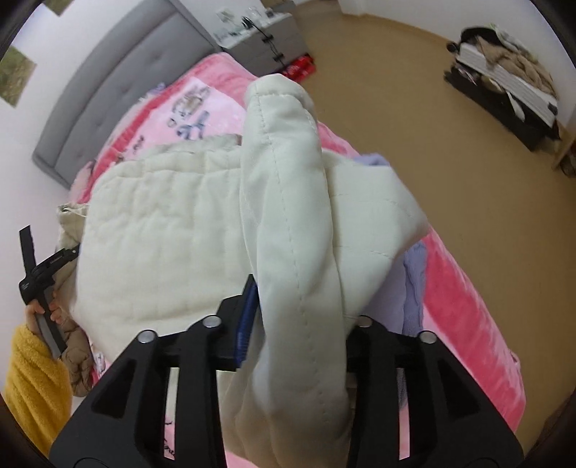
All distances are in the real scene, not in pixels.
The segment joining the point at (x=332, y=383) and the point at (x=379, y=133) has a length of 105.9cm.
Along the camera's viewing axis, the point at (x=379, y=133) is 90.5cm out.
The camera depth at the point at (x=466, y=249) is 61.5cm.
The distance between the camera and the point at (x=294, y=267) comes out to 7.9cm.
